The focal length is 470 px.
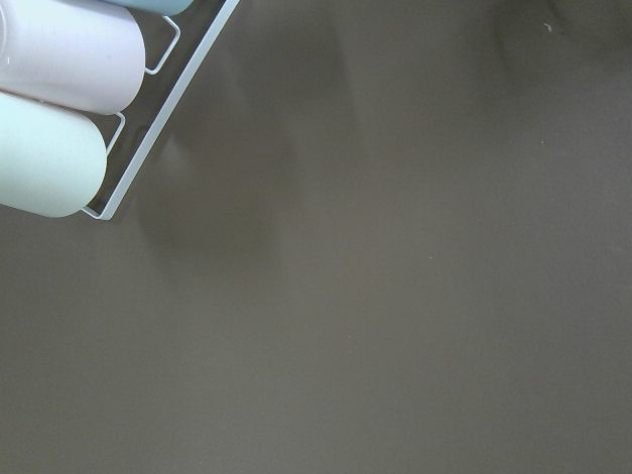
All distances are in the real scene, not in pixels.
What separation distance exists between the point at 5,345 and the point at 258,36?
0.340 meters

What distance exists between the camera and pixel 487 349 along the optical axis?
34.0cm

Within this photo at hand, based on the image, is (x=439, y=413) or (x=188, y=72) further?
(x=188, y=72)

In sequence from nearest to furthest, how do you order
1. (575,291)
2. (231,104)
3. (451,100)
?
(575,291) < (451,100) < (231,104)

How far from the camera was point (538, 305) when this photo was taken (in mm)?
337

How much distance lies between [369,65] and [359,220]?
12.3 centimetres

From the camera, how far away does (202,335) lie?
1.230 feet

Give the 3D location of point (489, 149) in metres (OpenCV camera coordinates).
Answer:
(0.129, -0.065, 0.350)

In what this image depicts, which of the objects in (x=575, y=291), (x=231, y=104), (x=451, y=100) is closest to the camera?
(x=575, y=291)

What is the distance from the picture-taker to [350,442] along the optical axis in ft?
1.151

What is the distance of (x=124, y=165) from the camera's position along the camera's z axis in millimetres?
396

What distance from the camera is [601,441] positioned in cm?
32.4

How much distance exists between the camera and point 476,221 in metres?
0.348

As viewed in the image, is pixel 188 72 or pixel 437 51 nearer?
pixel 437 51

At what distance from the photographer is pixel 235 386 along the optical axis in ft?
1.206

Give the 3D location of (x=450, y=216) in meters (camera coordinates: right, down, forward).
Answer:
(0.100, -0.015, 0.351)

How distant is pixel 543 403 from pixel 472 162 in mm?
180

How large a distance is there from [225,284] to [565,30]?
0.322 metres

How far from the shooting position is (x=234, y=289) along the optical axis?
0.373 m

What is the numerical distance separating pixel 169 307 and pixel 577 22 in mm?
381

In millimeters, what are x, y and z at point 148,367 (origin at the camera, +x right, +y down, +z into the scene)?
(-136, 106, 380)

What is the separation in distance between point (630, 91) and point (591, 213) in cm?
9.3

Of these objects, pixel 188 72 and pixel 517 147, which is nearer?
pixel 517 147
